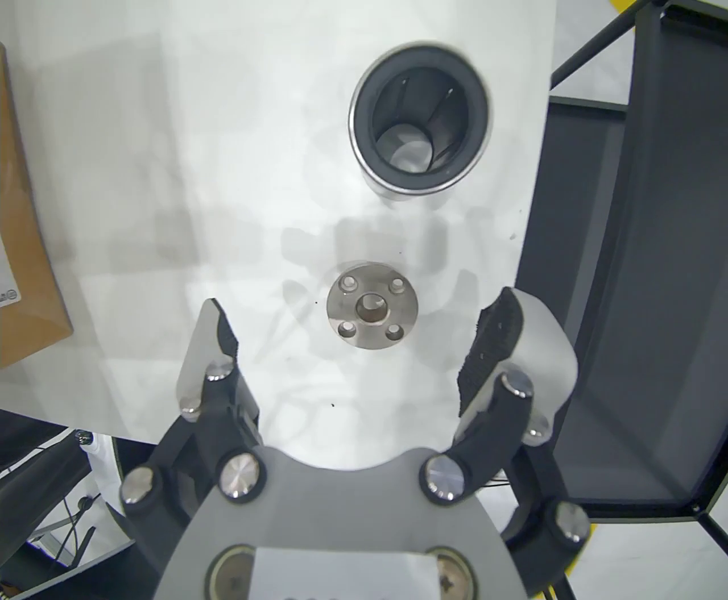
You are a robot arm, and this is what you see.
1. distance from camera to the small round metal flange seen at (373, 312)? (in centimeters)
The depth is 18 cm.
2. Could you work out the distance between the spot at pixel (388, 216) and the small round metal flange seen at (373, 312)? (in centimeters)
They're about 6 cm apart.
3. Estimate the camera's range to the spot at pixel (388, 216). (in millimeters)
I'd say 172 mm.
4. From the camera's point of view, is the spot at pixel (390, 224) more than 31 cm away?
Nope
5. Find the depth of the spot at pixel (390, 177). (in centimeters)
Around 10 cm.
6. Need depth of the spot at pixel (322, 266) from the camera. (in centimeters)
19 cm, roughly.
